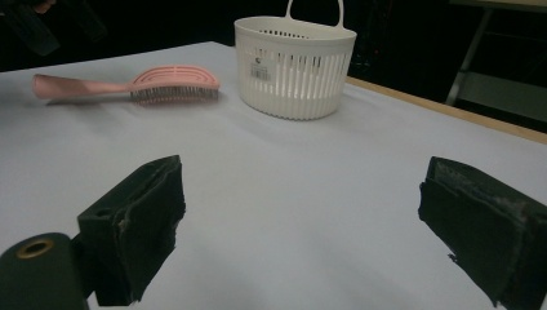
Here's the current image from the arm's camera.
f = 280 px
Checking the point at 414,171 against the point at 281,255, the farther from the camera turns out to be the point at 414,171.
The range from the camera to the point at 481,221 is 0.067 metres.
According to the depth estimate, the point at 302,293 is 0.170 metres from the camera.
